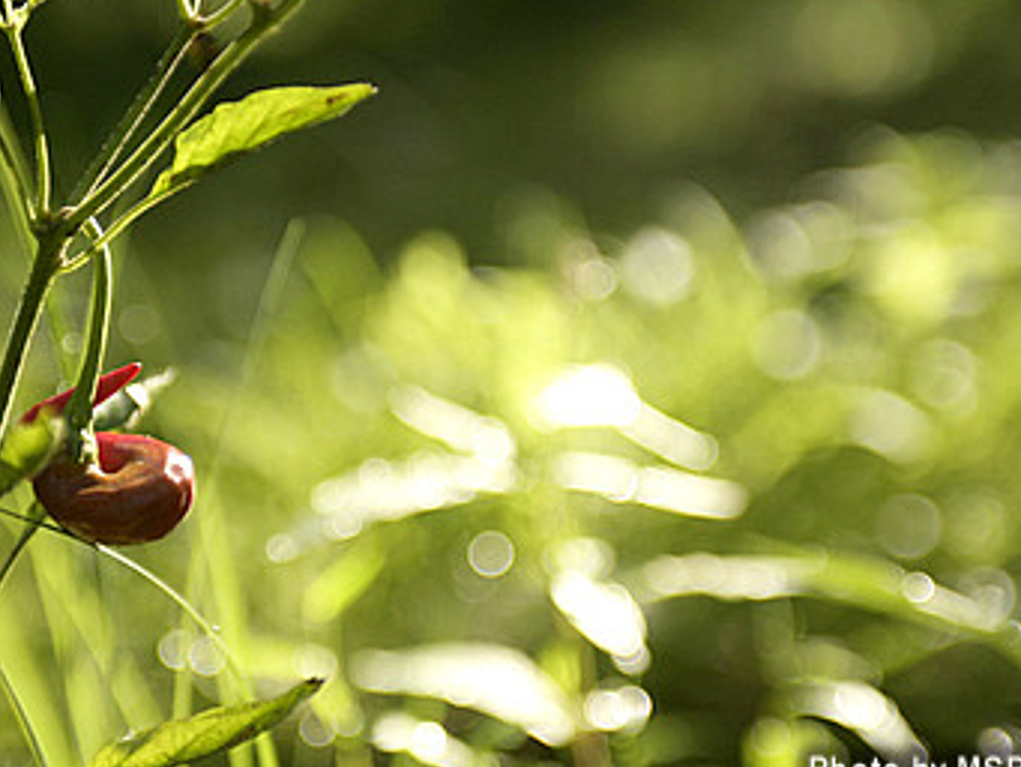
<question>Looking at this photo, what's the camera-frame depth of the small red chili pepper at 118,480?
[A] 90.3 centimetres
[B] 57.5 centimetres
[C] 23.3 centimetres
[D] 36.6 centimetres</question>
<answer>[D] 36.6 centimetres</answer>
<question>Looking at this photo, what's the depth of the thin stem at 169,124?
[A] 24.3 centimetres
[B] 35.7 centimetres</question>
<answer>[B] 35.7 centimetres</answer>
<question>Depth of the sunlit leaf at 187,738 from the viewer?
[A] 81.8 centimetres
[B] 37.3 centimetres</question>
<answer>[B] 37.3 centimetres</answer>
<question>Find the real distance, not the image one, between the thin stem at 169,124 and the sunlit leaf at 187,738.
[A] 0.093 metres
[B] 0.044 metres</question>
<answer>[A] 0.093 metres</answer>
